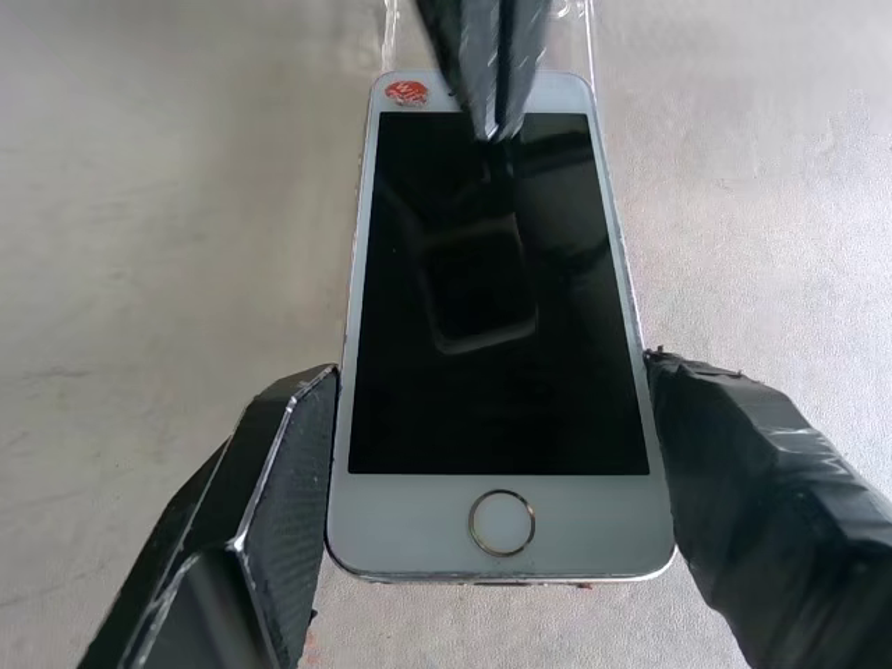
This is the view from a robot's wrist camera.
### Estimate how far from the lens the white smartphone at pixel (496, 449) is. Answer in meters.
About 0.091 meters.

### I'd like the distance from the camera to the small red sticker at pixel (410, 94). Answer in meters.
About 0.129 meters.

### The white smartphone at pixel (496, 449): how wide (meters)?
About 0.054 meters.

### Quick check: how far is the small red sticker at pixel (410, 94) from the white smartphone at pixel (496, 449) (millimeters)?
About 87 millimeters.

